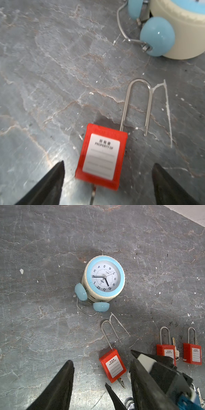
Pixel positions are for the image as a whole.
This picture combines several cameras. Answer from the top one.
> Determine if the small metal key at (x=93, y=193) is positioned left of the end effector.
Yes.
